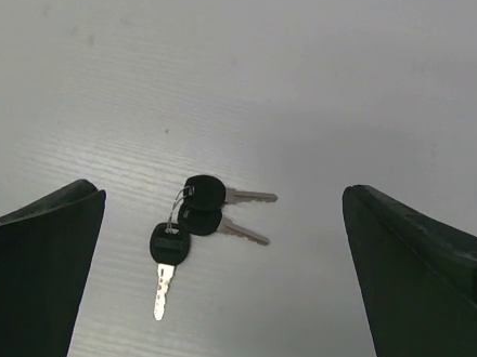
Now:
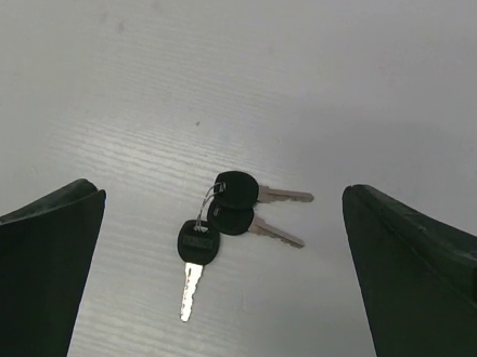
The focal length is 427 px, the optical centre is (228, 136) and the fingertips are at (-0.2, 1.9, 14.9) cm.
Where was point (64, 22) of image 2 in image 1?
[34, 35]
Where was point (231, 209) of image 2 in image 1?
[200, 211]
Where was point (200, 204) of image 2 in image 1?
[171, 207]
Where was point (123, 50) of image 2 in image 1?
[92, 62]
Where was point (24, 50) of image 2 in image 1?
out of view
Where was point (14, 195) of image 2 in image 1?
out of view
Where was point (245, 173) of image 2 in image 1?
[213, 177]
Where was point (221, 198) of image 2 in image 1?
[190, 201]
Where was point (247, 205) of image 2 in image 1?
[215, 206]
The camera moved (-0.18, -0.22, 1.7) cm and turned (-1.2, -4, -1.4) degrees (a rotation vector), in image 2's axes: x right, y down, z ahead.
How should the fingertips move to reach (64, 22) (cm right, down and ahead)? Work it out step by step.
Same point in image 1: (34, 35)
Lens distortion: small
Corrected for the turn = (34, 35) rotated by (1.2, 4, 1.4) degrees = (71, 24)
Disparity in x = 71 − 64 = 7 px, too small to triangulate
Depth ≈ 31.8 cm
Right of the camera = (x − centre x) × depth ÷ focal length = (64 − 228) × 31.8 ÷ 427 = -12.2 cm
Down from the camera = (y − centre y) × depth ÷ focal length = (22 − 136) × 31.8 ÷ 427 = -8.5 cm
From the fingertips = (right, down, depth) − fingertips = (-12.2, -8.5, 31.8) − (-0.2, 1.9, 14.9) = (-12.0, -10.4, 16.9) cm
Between the fingers? no
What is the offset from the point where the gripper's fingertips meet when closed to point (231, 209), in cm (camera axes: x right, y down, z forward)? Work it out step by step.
Same point in image 1: (200, 211)
Lens distortion: small
Corrected for the turn = (200, 211) rotated by (1.2, 4, 1.4) degrees = (228, 201)
Disparity in y = 201 − 209 = -8 px, too small to triangulate
Depth ≈ 26.8 cm
Right of the camera = (x − centre x) × depth ÷ focal length = (231 − 228) × 26.8 ÷ 427 = 0.2 cm
Down from the camera = (y − centre y) × depth ÷ focal length = (209 − 136) × 26.8 ÷ 427 = 4.6 cm
From the fingertips = (right, down, depth) − fingertips = (0.2, 4.6, 26.8) − (-0.2, 1.9, 14.9) = (0.4, 2.7, 11.9) cm
Between the fingers? no
